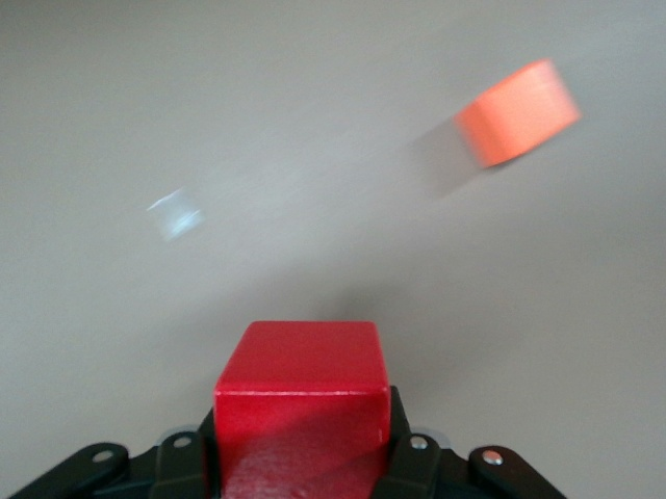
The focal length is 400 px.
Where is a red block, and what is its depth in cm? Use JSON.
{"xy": [302, 408], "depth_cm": 11.4}
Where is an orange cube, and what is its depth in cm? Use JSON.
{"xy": [521, 111], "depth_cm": 28.1}
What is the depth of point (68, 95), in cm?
29.6
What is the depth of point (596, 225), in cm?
33.9
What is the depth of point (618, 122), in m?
0.34
